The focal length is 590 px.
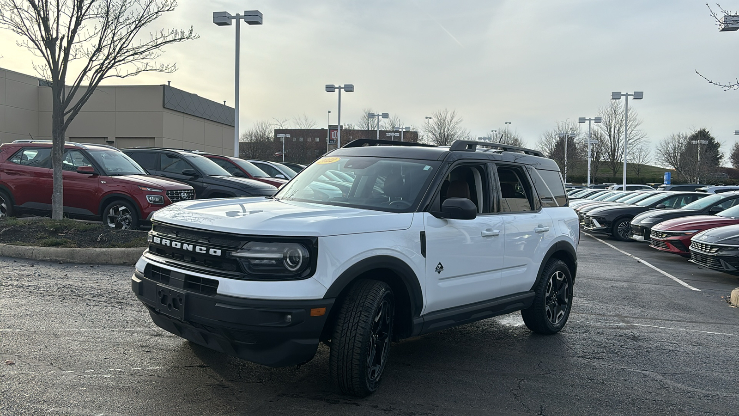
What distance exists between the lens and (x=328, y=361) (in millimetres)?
4914

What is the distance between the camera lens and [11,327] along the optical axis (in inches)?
207

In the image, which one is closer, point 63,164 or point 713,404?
point 713,404

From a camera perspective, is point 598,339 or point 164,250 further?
point 598,339

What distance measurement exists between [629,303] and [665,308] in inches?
17.2

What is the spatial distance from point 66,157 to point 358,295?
9.99m

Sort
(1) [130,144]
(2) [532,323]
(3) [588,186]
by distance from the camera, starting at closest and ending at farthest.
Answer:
(2) [532,323], (1) [130,144], (3) [588,186]

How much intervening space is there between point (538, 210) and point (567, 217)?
61cm

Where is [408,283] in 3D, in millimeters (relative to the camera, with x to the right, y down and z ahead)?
(278, 538, 4238)

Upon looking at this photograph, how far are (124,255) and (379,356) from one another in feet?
19.5

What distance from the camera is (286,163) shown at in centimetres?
2512

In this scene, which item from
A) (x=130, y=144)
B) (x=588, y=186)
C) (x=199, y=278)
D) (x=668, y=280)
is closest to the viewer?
(x=199, y=278)

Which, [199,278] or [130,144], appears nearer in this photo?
[199,278]

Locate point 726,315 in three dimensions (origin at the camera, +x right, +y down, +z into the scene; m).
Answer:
(4.53, 1.36, 7.55)

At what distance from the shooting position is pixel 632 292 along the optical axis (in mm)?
8828

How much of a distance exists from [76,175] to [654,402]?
10552 mm

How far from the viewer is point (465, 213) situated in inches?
176

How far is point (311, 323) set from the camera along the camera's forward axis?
363cm

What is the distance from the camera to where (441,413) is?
12.7ft

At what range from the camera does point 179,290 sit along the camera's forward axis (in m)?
3.82

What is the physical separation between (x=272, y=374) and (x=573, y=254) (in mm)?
3557

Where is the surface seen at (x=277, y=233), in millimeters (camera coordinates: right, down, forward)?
(-567, 158, 3660)

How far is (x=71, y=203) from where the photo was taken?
1137 centimetres
